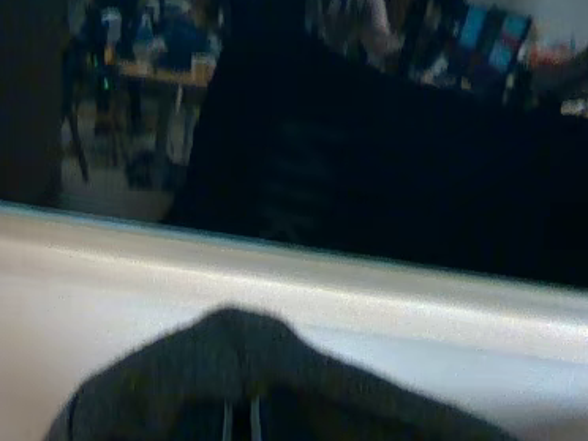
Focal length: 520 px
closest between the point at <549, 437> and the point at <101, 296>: The point at <101, 296>.
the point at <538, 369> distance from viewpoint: 45.7 centimeters.
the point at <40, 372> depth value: 44.3 centimeters.
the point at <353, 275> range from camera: 44.0 centimeters.
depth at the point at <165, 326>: 42.5 centimeters.
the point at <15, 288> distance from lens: 40.7 centimeters.
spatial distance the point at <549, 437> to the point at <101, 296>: 41.6 centimeters.
